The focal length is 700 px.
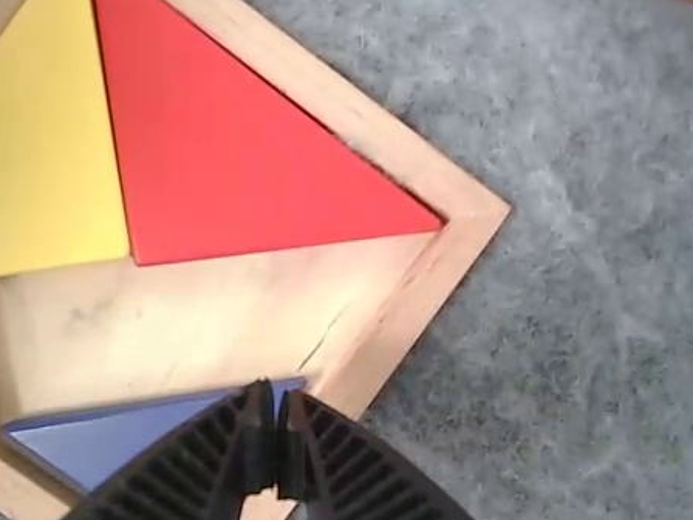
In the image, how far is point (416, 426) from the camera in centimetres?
17.0

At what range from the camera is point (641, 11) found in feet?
0.577

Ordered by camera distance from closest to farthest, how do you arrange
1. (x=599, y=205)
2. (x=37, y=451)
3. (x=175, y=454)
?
(x=175, y=454), (x=37, y=451), (x=599, y=205)

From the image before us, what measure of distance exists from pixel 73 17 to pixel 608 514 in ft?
0.558

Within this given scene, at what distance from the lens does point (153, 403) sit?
6.27 inches

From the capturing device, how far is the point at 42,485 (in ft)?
0.505

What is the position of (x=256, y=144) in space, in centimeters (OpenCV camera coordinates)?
(-2.0, -2.6, 15.7)

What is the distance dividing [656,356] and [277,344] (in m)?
0.092

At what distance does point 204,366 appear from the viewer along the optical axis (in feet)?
0.536

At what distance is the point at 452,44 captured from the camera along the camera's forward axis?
171 mm

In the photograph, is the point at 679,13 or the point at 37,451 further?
the point at 679,13

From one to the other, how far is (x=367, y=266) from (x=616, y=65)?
77 mm

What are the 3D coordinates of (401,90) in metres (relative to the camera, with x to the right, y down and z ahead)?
(0.013, -0.040, 0.170)

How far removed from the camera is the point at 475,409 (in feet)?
0.562

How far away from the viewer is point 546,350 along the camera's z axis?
6.81 inches

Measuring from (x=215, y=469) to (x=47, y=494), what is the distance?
0.068 metres

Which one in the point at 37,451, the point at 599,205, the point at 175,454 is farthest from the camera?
the point at 599,205

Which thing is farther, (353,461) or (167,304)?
(167,304)

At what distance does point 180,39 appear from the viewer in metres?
0.155

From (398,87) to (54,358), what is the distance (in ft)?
0.337

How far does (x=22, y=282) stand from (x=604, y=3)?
152mm

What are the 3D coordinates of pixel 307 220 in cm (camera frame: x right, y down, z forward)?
(-0.9, -0.9, 15.8)

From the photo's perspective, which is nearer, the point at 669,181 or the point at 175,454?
the point at 175,454
